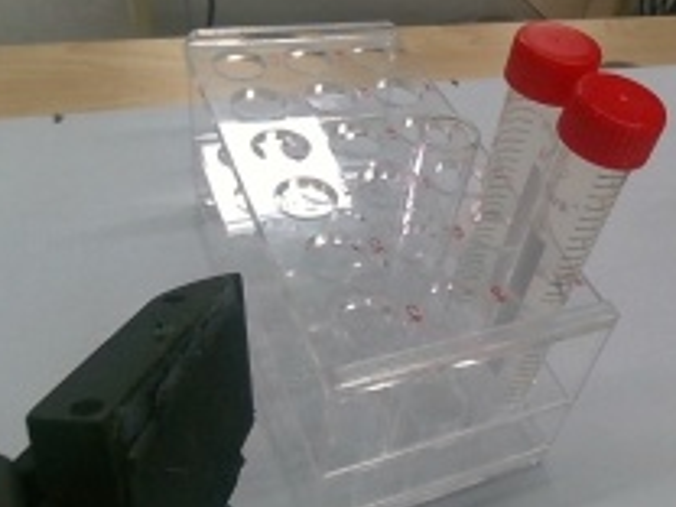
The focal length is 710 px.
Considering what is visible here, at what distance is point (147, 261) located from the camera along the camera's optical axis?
0.27 m

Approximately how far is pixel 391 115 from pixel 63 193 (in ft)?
0.47

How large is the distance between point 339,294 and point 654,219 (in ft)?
0.69

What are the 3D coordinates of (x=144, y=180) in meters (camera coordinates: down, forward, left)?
(-0.030, 0.309, 0.079)

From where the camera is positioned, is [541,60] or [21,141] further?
[21,141]

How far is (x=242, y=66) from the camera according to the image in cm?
24.5

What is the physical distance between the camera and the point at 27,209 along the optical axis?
291mm

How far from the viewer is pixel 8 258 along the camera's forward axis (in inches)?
10.66

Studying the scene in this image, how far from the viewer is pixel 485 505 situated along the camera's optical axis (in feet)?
0.68

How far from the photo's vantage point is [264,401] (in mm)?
232

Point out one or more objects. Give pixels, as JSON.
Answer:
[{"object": "clear plastic rack", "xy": [401, 320]}]

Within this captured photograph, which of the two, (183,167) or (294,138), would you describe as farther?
(183,167)

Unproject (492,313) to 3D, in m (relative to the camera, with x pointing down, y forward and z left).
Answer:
(0.015, 0.173, -0.039)

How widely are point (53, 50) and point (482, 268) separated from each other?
0.32 m

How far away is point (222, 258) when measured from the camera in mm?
276

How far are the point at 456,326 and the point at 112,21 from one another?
1.82m

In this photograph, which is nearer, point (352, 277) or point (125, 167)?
point (352, 277)

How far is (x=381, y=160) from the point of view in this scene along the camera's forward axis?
0.709 feet
